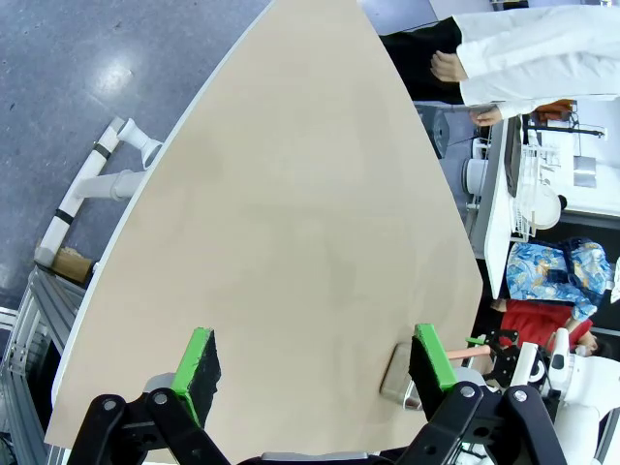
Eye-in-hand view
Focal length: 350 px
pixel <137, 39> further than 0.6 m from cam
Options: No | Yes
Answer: Yes
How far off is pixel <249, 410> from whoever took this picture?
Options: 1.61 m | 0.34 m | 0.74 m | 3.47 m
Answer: 0.34 m
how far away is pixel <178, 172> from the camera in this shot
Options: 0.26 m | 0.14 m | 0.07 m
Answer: 0.26 m
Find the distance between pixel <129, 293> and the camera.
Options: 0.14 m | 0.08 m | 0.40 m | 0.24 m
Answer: 0.24 m
